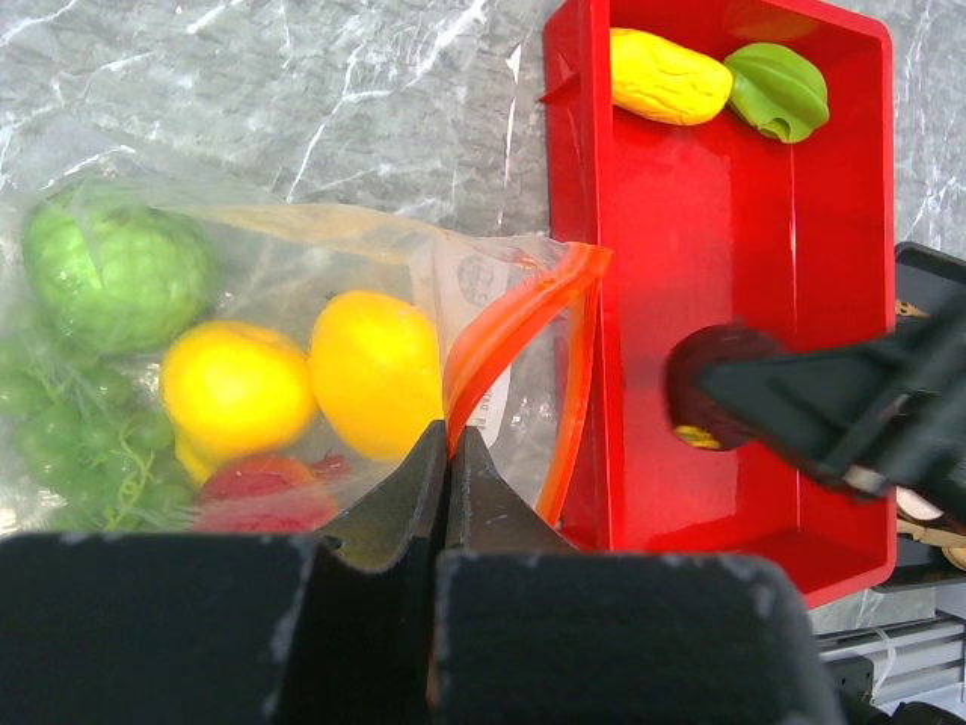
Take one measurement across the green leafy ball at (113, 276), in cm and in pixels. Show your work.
Real size: about 6.5 cm
Edge pixels: (87, 347), (140, 204)
Apparent size = sqrt((140 - 87)^2 + (347 - 204)^2) = 153 px
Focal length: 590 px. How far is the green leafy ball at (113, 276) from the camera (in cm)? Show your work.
Distance = focal length * real size / apparent size = 590 * 6.5 / 153 = 25.1 cm
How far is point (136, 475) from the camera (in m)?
0.26
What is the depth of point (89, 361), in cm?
25.0
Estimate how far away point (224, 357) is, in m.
0.25
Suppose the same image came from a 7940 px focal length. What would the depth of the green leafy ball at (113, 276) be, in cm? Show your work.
Distance = focal length * real size / apparent size = 7940 * 6.5 / 153 = 337.3 cm
